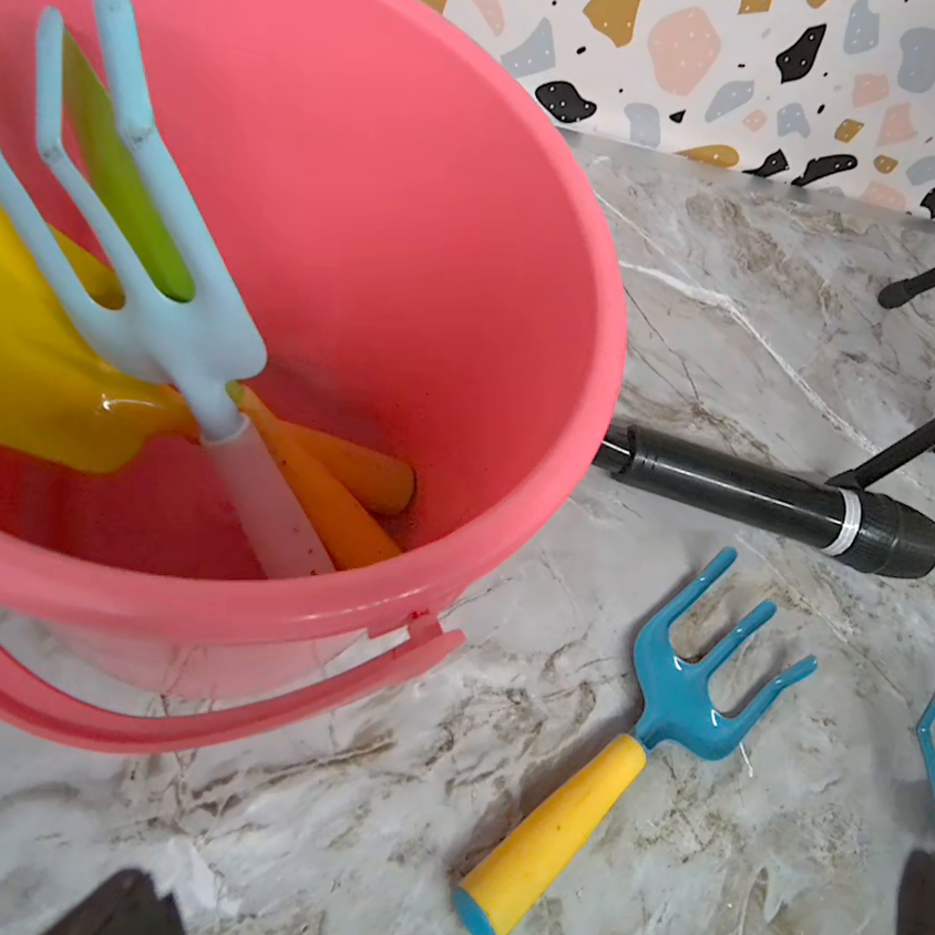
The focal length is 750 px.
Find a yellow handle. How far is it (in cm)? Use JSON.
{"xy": [533, 854], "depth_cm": 30.0}
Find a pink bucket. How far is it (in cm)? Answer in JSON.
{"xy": [386, 181], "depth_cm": 27.6}
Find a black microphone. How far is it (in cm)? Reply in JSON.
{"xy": [858, 526], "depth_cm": 42.1}
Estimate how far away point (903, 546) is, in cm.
42.7
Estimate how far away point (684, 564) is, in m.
0.411
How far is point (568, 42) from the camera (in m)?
0.508
